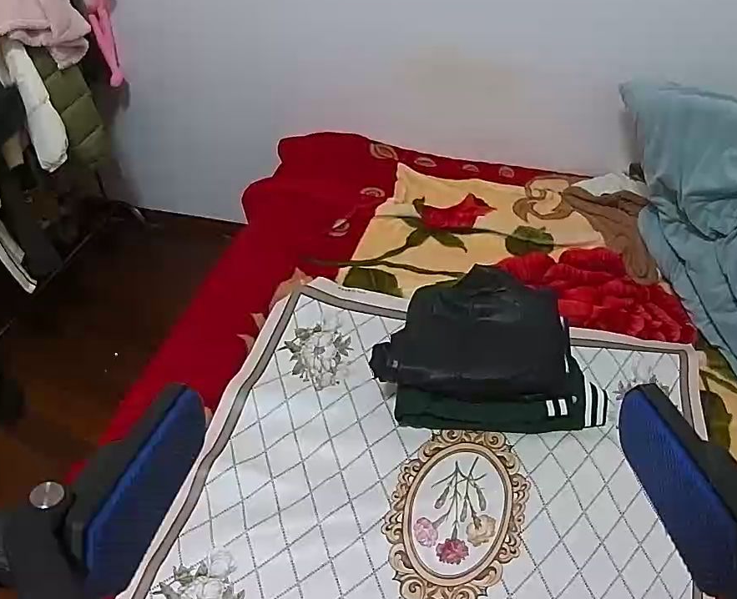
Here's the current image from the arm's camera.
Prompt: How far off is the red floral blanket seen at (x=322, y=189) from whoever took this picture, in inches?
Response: The depth is 52.8in.

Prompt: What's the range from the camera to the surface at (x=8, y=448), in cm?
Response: It's about 127.5cm away.

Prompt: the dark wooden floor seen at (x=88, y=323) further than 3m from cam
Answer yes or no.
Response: No

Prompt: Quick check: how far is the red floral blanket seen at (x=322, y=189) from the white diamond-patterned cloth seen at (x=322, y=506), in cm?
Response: Estimated: 84.3cm.

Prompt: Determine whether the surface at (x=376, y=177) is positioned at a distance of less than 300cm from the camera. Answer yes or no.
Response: Yes

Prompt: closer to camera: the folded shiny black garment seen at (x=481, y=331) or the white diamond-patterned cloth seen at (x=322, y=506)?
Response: The white diamond-patterned cloth sits closer.

